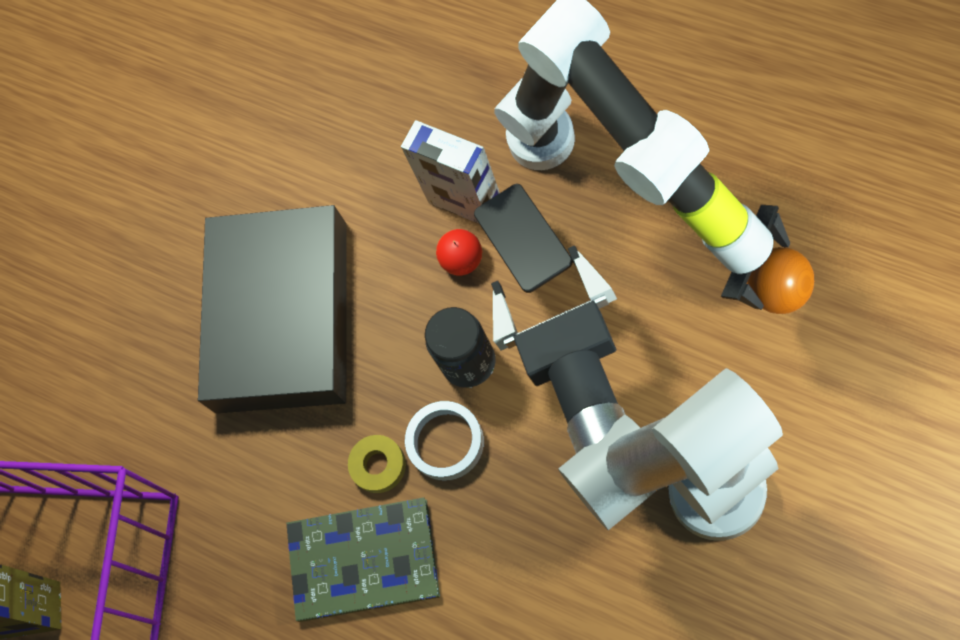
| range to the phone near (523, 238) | 5.3 feet |
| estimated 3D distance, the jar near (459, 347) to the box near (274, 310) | 0.9 feet |
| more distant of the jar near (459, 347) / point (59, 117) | point (59, 117) |
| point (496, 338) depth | 5.1 feet |
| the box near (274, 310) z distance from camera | 5.6 feet |
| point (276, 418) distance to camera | 5.7 feet |
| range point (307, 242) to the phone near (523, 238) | 1.0 feet |
